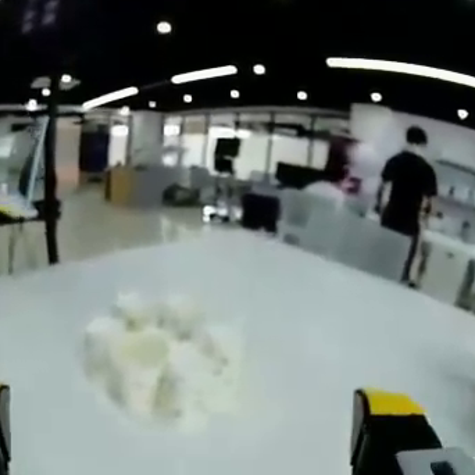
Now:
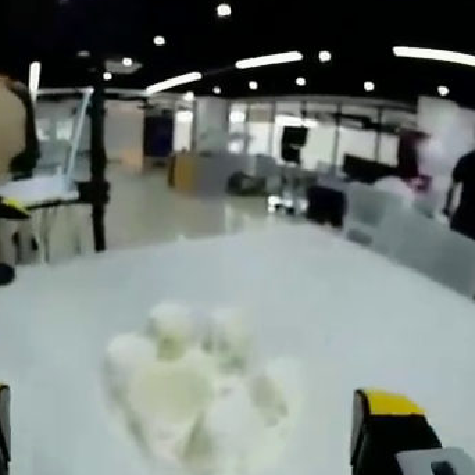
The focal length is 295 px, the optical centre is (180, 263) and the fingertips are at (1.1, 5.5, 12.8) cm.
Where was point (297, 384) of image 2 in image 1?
[248, 358]
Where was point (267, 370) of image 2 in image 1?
[221, 349]
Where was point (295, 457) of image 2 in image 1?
[250, 417]
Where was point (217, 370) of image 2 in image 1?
[177, 352]
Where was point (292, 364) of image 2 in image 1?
[244, 344]
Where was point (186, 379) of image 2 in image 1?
[152, 363]
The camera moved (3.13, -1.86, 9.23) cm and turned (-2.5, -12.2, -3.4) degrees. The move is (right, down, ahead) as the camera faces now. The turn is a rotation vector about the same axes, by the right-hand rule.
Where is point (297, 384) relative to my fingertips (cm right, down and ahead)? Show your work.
Match in image 1: (248, 358)
Lens distortion: too large to triangulate
Depth ~ 25.1 cm
Right of the camera ~ 11.3 cm
Down from the camera ~ 11.6 cm
From the fingertips = (right, down, depth) - fingertips = (11.3, 11.6, 25.1) - (1.1, 5.5, 12.8) = (10.2, 6.1, 12.3) cm
Between the fingers? no
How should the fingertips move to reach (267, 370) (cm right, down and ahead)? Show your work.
Match in image 1: (221, 349)
Lens distortion: too large to triangulate
Depth ~ 26.0 cm
Right of the camera ~ 8.3 cm
Down from the camera ~ 10.2 cm
From the fingertips = (right, down, depth) - fingertips = (8.3, 10.2, 26.0) - (1.1, 5.5, 12.8) = (7.2, 4.7, 13.2) cm
Between the fingers? no
